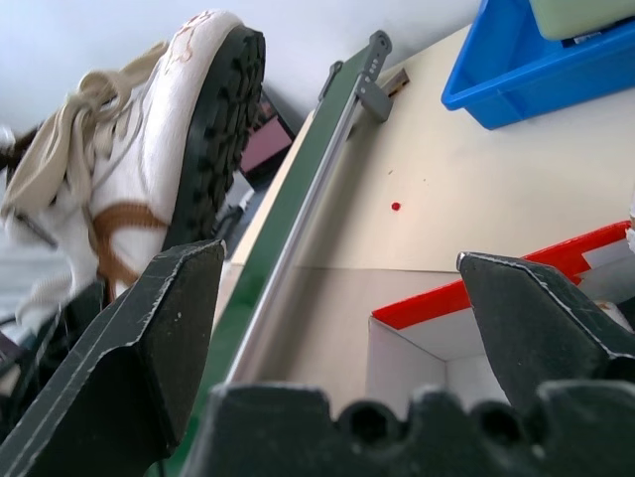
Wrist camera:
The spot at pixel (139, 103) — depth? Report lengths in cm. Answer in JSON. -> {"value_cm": 15.3}
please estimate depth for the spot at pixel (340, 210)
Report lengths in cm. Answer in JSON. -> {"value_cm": 54.4}
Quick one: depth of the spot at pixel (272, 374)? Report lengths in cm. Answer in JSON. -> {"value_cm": 45.5}
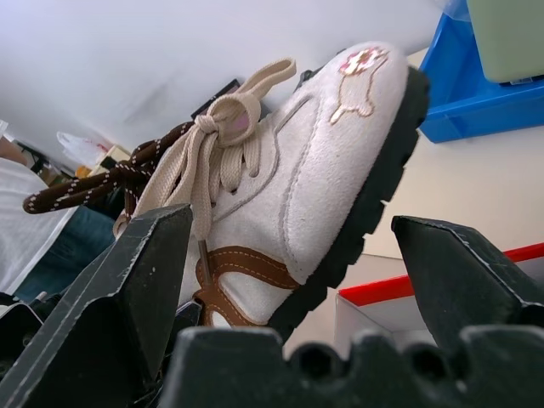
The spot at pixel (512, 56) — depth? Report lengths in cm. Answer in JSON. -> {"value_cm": 28.6}
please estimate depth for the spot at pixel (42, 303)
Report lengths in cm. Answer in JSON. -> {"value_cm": 20.4}
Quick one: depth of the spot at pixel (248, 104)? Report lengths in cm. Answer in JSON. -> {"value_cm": 13.0}
